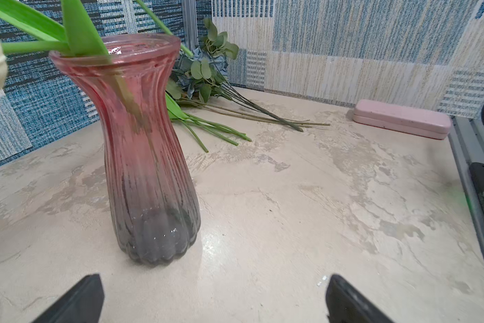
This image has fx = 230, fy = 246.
<question>Laying a cloth over one half of the frame, right or left, which half leaves the vase uncovered?</question>
<answer>right</answer>
<question>Which side of the image has the vase in it, left or right?</question>
<answer>left</answer>
